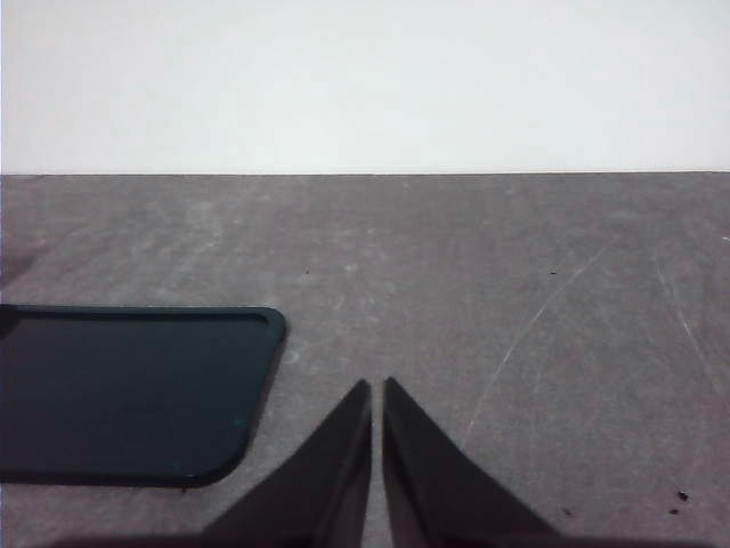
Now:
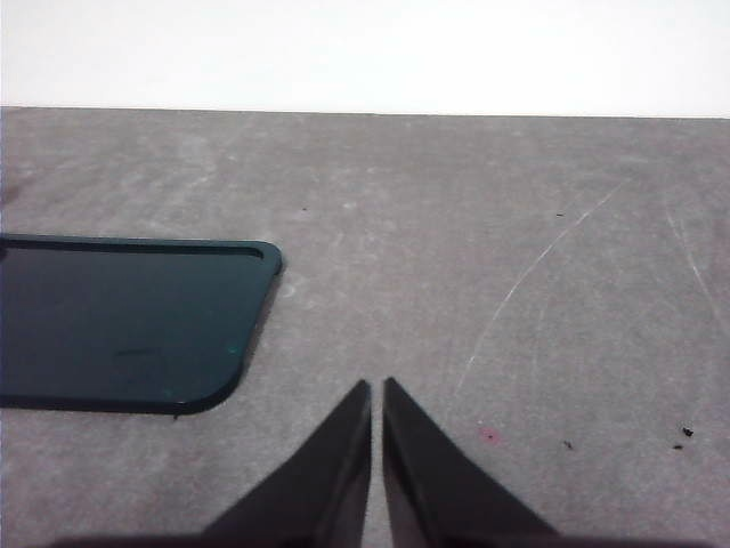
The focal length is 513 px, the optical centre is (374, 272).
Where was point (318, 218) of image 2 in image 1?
[321, 281]
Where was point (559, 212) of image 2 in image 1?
[553, 271]
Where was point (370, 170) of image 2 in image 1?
[369, 231]
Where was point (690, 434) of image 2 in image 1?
[686, 498]
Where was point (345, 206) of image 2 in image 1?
[346, 268]
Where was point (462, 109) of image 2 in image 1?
[457, 168]
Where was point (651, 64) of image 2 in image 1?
[636, 123]
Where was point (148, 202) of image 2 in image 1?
[157, 269]
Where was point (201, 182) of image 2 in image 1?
[208, 247]
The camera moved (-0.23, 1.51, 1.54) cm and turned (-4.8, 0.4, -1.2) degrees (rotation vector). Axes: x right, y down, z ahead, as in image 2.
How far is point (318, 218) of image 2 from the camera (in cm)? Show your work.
Same point in image 1: (321, 281)
Lens distortion: small
Corrected for the turn = (321, 281) rotated by (4.8, -0.4, 1.2) degrees = (318, 237)
Shift in y = 237 − 218 = 19 px
Pixels from centre = 237 − 272 = -35 px
Depth = (focal length × move down − pixels from centre × move ahead) / shift = (513 × 1.51 − (-35) × 1.54) / 19 = (774.63 − (-53.9)) / 19 = 828.53 / 19 = 43.6 cm
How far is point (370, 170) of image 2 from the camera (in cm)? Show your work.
Same point in image 1: (369, 231)
Lens distortion: small
Corrected for the turn = (369, 231) rotated by (4.8, -0.4, 1.2) degrees = (367, 187)
Shift in y = 187 − 170 = 17 px
Pixels from centre = 187 − 272 = -85 px
Depth = (focal length × move down − pixels from centre × move ahead) / shift = (513 × 1.51 − (-85) × 1.54) / 17 = (774.63 − (-130.9)) / 17 = 905.53 / 17 = 53.3 cm
